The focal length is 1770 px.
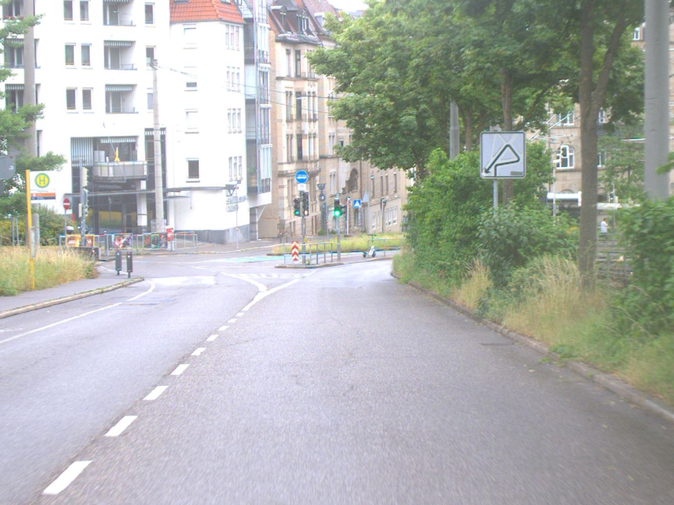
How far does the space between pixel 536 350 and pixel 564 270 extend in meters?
5.41

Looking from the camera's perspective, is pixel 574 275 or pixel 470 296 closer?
pixel 574 275

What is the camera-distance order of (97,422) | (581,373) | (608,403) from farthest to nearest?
(581,373) → (608,403) → (97,422)

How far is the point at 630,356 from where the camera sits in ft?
59.4

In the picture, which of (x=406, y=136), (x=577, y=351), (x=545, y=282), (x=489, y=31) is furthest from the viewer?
(x=406, y=136)

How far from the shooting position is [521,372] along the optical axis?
1894 centimetres

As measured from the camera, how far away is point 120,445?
12.7m

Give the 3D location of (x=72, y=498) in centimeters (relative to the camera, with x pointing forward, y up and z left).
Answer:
(1026, -142, 154)

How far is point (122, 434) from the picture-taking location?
1345 cm

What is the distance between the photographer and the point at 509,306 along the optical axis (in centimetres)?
2821

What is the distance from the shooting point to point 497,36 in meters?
31.5

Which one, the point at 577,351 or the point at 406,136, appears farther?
the point at 406,136

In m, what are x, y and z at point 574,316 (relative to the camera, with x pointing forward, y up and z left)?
(22.76, -0.82, -3.06)

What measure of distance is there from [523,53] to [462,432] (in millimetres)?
18598

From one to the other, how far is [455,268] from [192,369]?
24.9 m

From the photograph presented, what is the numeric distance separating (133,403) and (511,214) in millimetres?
17232

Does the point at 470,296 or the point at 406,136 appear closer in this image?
the point at 470,296

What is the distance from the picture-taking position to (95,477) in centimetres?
1109

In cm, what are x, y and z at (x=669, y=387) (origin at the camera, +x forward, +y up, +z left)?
(1530, -116, -288)

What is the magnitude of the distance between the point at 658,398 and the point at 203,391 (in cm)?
459

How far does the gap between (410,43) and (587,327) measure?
23.5 meters

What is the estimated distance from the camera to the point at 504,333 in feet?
87.5

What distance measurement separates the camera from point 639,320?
19.3 meters
